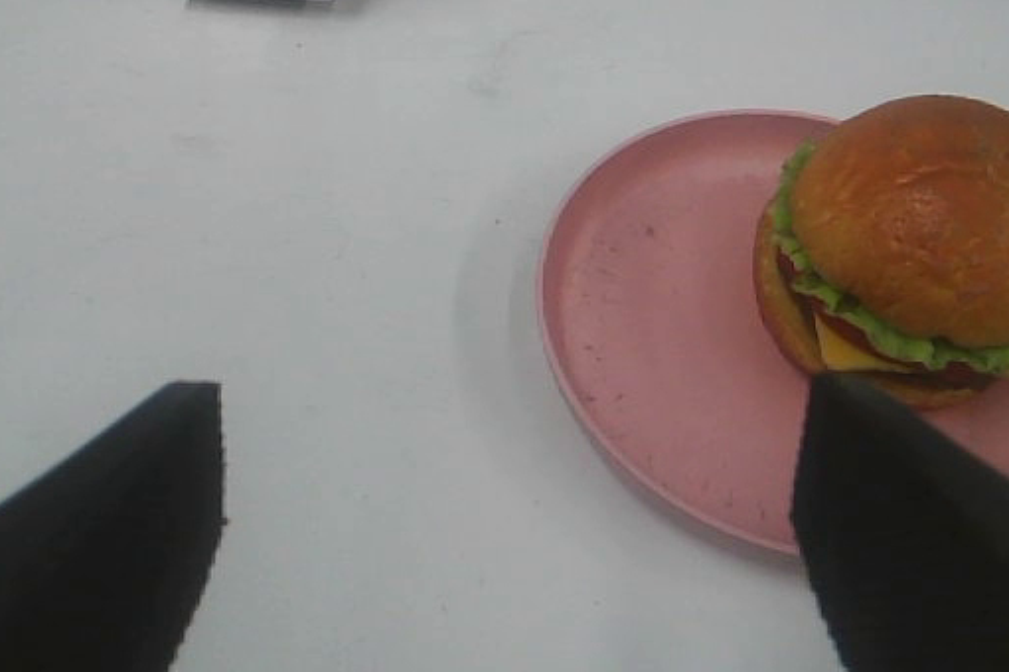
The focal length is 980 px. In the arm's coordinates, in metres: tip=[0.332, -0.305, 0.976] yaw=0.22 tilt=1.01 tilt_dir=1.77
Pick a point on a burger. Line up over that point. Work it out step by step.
Burger: pixel (927, 252)
Going straight down, the gripper lands: below the image
Error right in the image ≈ 0.153 m
Error up in the image ≈ 0.141 m
Image right, in the arm's axes = (cos(yaw), sin(yaw)) = (cos(0.22), sin(0.22)) = (0.976, 0.218)
Image up, in the arm's axes = (-sin(yaw), cos(yaw)) = (-0.218, 0.976)
Move = error right × image right + error up × image up = 0.153 × (0.976, 0.218) + 0.141 × (-0.218, 0.976) = (0.119, 0.171) m
Goal = tip + move = (0.332, -0.305) + (0.119, 0.171) = (0.451, -0.134) m
Length of the move = √(0.119² + 0.171²) = 0.208 m
Lined up before moving (within 0.02 m)? 0.208 ≥ 0.02, so no
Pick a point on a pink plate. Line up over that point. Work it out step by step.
Pink plate: pixel (672, 370)
Going straight down, the gripper lands: below the image
Error right in the image ≈ 0.079 m
Error up in the image ≈ 0.135 m
Image right, in the arm's axes = (cos(yaw), sin(yaw)) = (cos(0.22), sin(0.22)) = (0.976, 0.218)
Image up, in the arm's axes = (-sin(yaw), cos(yaw)) = (-0.218, 0.976)
Move = error right × image right + error up × image up = 0.079 × (0.976, 0.218) + 0.135 × (-0.218, 0.976) = (0.048, 0.149) m
Goal = tip + move = (0.332, -0.305) + (0.048, 0.149) = (0.380, -0.156) m
Length of the move = √(0.048² + 0.149²) = 0.157 m
Lined up before moving (within 0.02 m)? 0.157 ≥ 0.02, so no
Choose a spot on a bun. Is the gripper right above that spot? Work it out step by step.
Bun: pixel (784, 319)
Going straight down, the gripper lands: below the image
Error right in the image ≈ 0.121 m
Error up in the image ≈ 0.146 m
Image right, in the arm's axes = (cos(yaw), sin(yaw)) = (cos(0.22), sin(0.22)) = (0.976, 0.218)
Image up, in the arm's axes = (-sin(yaw), cos(yaw)) = (-0.218, 0.976)
Move = error right × image right + error up × image up = 0.121 × (0.976, 0.218) + 0.146 × (-0.218, 0.976) = (0.086, 0.169) m
Goal = tip + move = (0.332, -0.305) + (0.086, 0.169) = (0.418, -0.136) m
Length of the move = √(0.086² + 0.169²) = 0.190 m
Lined up (within 0.02 m)? 0.190 ≥ 0.02, so no
